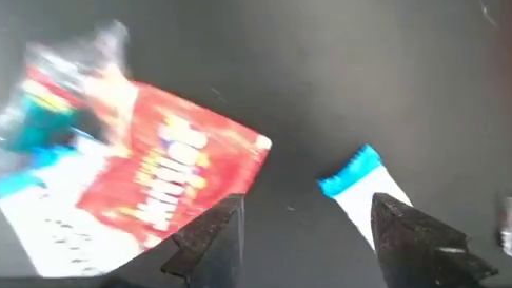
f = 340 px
Are my finger tips less than 50 millimetres off from the red packet @ x=191, y=164? Answer in JSON. -> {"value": false}
